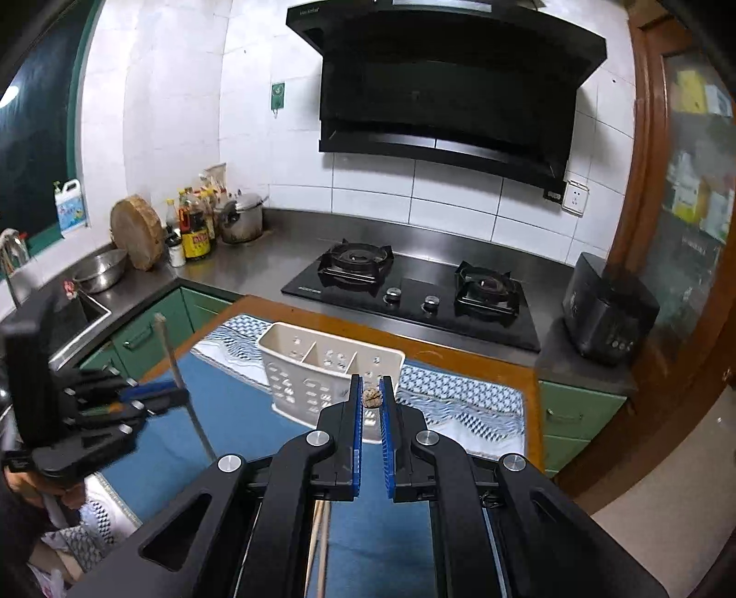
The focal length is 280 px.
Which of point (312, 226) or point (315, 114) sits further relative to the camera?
point (312, 226)

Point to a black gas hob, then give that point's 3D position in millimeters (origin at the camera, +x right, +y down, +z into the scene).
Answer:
[414,294], at (141, -55, 832)

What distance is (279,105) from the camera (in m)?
0.925

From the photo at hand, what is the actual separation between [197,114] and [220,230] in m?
0.604

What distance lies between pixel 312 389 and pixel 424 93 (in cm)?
91.6

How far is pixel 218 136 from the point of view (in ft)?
3.489

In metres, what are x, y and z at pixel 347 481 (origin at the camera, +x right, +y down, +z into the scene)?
(-0.005, 0.044, 0.065)

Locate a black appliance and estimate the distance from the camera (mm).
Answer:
(606, 313), 530 mm

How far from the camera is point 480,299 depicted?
80.1cm

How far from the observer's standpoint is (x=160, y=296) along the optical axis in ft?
2.627

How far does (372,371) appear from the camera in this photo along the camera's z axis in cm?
39.1

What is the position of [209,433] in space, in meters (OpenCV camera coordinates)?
(-0.254, 0.194, 0.377)

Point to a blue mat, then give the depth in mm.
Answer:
(239, 414), 419 mm

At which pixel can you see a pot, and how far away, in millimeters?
(239, 221), 1042 millimeters

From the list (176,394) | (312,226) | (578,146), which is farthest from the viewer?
(312,226)

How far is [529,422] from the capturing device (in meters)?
0.437

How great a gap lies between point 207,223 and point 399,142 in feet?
2.616

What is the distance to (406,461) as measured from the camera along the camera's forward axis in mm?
73

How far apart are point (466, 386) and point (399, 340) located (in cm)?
19.3

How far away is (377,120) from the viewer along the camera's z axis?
0.799 m

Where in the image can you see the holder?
(321, 368)

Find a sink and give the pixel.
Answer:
(87, 308)

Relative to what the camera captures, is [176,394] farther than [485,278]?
No
